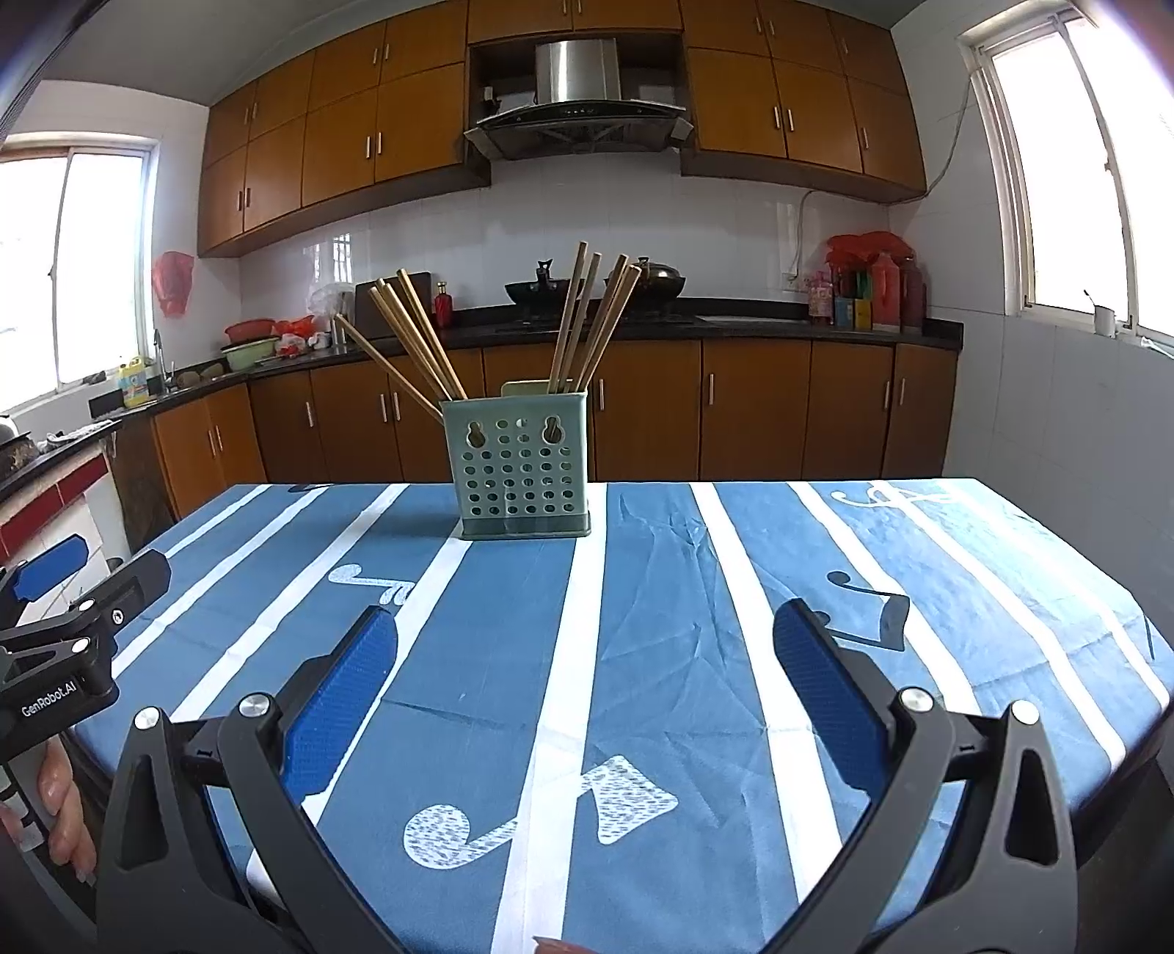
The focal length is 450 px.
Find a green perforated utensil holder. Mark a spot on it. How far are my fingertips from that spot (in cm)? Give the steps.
Where the fingertips would meet: pixel (590, 601), depth ≈ 12.9 cm
Green perforated utensil holder: pixel (519, 445), depth ≈ 40.1 cm
Ahead = object depth - fingertip depth = 40.1 - 12.9 = 27.2 cm
Right of the fingertips ≈ -6.0 cm
Down from the fingertips ≈ -6.4 cm
Distance = √(ahead² + right² + down²) = √(27.2² + (-6.0)² + (-6.4)²) = 28.6 cm
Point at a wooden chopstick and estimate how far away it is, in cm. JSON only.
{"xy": [572, 289], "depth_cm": 33.0}
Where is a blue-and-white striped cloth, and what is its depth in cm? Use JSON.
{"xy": [585, 753], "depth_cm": 21.0}
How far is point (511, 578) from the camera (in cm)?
37.3
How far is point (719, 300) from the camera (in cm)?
190.4
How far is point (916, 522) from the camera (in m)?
0.419
